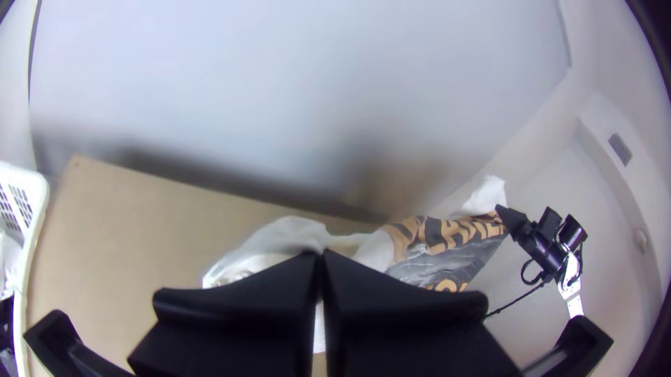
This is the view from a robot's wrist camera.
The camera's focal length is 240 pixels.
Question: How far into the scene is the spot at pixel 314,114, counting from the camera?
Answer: 63.5 cm

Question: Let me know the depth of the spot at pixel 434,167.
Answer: 94.3 cm

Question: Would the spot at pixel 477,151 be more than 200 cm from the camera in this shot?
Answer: No

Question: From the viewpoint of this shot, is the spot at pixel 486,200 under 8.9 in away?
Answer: No

